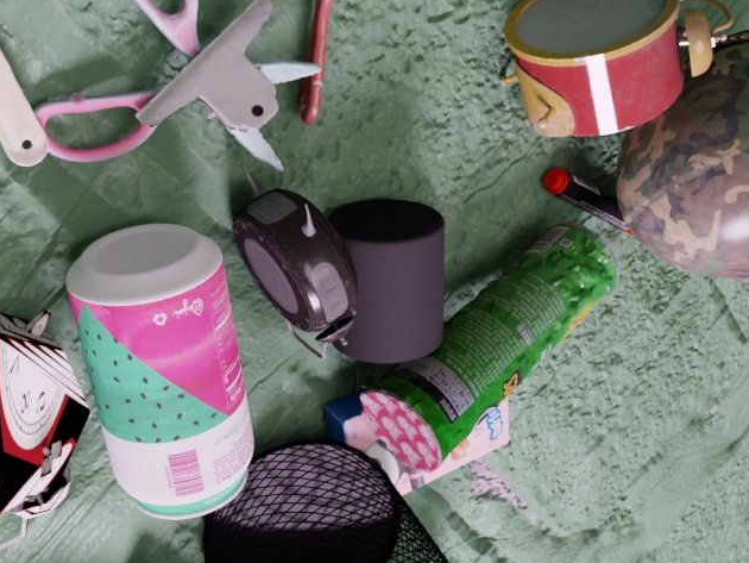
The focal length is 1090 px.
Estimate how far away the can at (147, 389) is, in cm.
65.3
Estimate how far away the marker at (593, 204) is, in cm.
88.5
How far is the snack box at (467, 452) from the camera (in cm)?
83.7
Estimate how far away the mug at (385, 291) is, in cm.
74.9
